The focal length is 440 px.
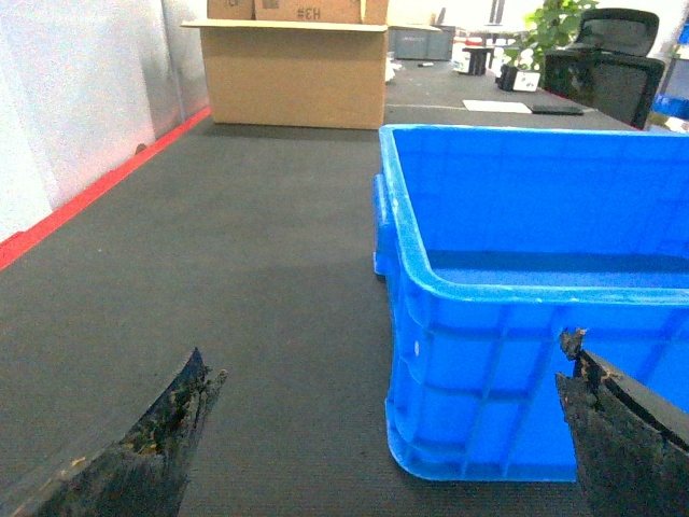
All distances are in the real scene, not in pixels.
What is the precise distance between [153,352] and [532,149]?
475mm

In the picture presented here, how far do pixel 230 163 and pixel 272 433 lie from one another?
721 millimetres

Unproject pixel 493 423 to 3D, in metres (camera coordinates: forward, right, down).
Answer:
(0.290, 0.093, 0.104)

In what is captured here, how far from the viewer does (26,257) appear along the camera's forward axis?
0.59 metres

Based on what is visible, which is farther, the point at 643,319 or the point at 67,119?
the point at 67,119

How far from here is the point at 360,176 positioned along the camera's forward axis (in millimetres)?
888

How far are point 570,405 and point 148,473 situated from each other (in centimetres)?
8.6

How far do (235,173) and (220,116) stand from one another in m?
0.42

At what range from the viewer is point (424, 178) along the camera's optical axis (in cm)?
53.8

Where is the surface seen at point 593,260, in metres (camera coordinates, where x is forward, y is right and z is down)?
(0.571, 0.315, -0.012)

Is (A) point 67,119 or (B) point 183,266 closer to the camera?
(B) point 183,266

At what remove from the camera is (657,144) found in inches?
20.15

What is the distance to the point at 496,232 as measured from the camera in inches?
22.62

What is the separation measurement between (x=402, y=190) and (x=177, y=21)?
1.20m

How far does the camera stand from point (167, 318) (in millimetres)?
479

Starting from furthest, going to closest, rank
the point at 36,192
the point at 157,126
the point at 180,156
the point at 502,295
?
the point at 157,126 > the point at 180,156 > the point at 36,192 > the point at 502,295

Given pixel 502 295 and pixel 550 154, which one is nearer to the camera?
pixel 502 295

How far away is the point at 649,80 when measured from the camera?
161.8 centimetres

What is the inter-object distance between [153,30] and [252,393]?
1.09 meters

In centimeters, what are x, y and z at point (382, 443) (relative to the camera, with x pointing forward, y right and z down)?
(34.4, 2.3, 13.8)

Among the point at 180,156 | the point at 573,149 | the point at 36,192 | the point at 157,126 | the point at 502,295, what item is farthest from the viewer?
the point at 157,126

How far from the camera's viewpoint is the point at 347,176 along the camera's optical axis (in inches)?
34.88

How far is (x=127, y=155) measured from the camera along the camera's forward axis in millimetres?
990
